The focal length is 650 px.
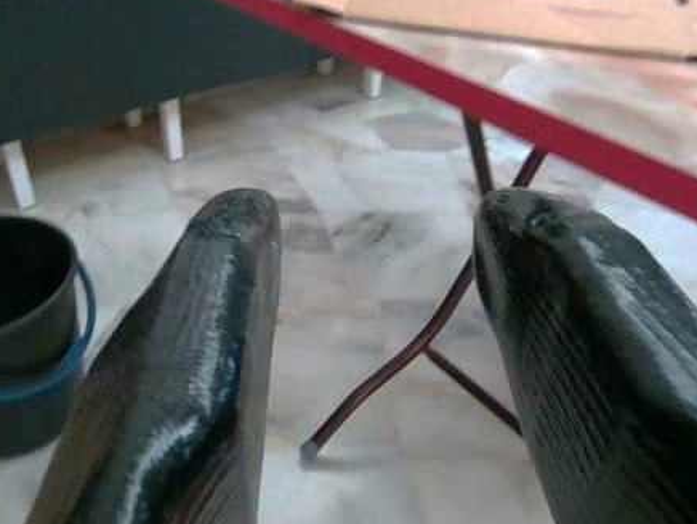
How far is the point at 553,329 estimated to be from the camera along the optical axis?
2.85 inches

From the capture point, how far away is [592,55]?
344 mm

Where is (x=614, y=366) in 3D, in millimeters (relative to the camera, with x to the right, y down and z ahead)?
(24, 9, 62)

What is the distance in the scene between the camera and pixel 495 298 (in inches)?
3.59

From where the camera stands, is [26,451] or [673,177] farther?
[26,451]

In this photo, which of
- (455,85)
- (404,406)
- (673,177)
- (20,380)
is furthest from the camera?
(404,406)

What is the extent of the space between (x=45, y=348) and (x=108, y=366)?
869mm

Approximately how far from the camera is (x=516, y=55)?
0.341 metres

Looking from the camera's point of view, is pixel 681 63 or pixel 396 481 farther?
pixel 396 481

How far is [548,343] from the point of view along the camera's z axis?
74 millimetres

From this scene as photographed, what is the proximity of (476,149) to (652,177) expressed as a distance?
0.559 m

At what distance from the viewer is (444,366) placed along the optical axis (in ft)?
3.003

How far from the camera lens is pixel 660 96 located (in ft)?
0.995

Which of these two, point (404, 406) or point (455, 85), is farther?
point (404, 406)

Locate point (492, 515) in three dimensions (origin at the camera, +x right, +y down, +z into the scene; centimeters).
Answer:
(18.8, 33.3, 89.4)

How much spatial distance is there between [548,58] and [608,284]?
300mm

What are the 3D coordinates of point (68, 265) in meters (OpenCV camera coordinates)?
(-0.396, 0.004, 0.888)

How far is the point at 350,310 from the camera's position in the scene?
119.0cm

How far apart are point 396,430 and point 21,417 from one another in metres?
0.531

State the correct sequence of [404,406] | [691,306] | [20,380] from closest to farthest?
[691,306]
[20,380]
[404,406]

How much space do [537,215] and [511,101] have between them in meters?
0.235

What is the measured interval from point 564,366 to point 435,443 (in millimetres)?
943

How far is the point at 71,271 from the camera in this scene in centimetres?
84.6
